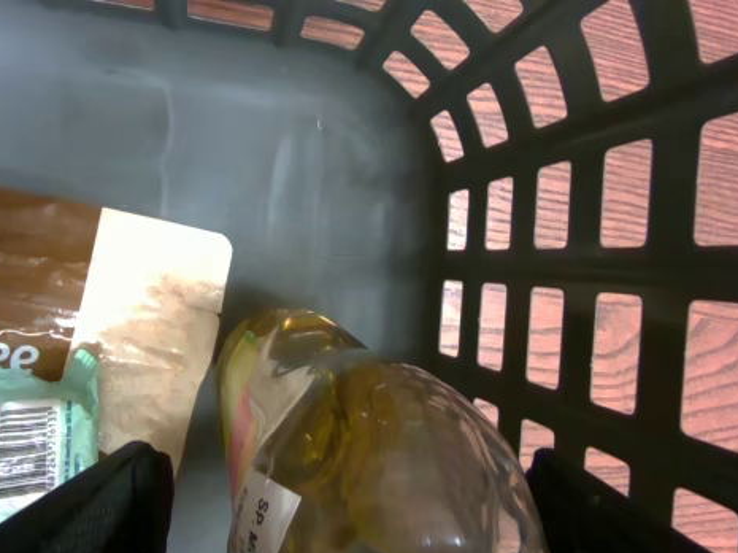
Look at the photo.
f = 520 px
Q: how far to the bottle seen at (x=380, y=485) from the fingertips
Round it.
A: Around 3 cm.
